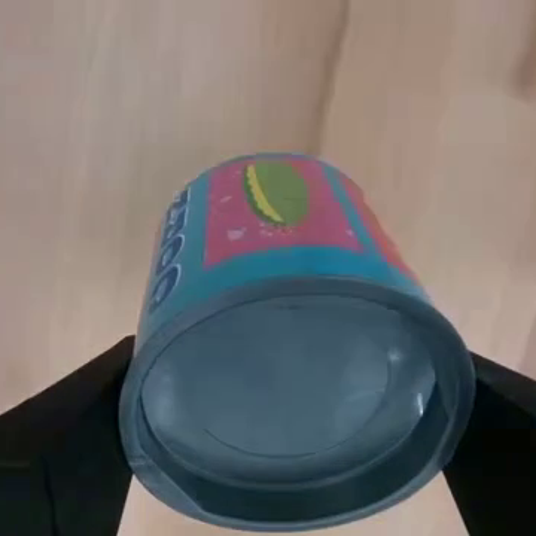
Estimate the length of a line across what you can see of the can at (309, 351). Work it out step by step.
Real span ≈ 5.7 cm
Opposite edges: (141, 313), (472, 388)
Span in pixels = sqrt((472 - 141)^2 + (388 - 313)^2) = 339 px
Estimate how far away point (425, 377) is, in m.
0.088
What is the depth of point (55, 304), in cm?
18.0
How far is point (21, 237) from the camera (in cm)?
17.3
